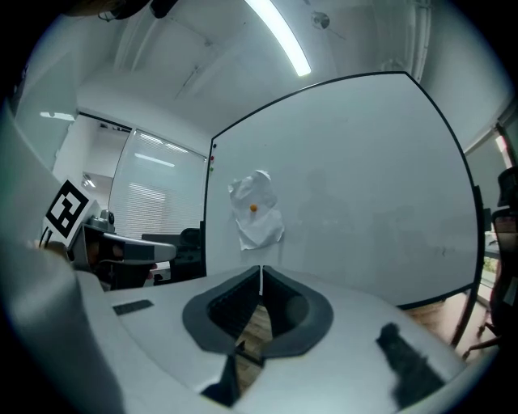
### Next: overall length of the paper near x=260, y=227. Answer in millimeters. Reply in plain English.
I make the paper near x=260, y=227 about 289 millimetres.

### Work out how far the paper near x=260, y=227 is from the camera's viewpoint. Answer in millimeters. Reply in plain English.
Around 450 millimetres.

